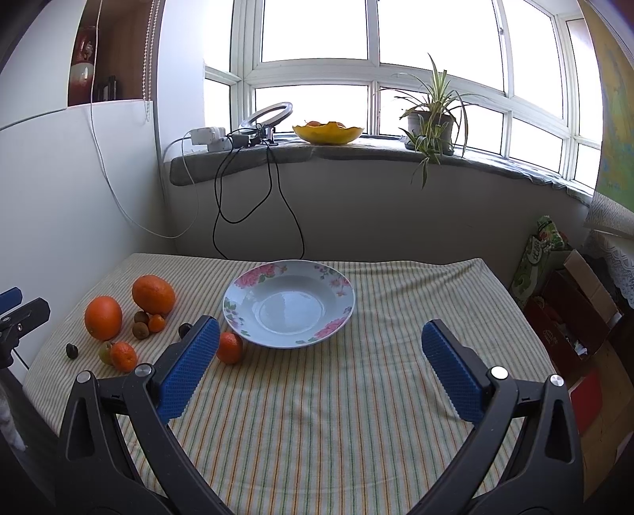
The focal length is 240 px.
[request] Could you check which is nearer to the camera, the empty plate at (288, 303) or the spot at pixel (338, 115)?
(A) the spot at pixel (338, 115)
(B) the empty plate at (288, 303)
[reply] B
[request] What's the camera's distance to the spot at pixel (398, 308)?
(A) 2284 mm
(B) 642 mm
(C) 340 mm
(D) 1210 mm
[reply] C
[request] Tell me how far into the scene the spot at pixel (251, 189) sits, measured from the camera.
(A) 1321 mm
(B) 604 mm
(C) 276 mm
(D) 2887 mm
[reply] B
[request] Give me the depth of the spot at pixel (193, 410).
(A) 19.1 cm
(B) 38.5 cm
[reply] A
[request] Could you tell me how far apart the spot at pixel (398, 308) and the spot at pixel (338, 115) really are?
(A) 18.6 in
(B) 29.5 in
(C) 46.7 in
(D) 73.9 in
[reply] C
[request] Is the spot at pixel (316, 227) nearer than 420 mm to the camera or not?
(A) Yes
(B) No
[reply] B
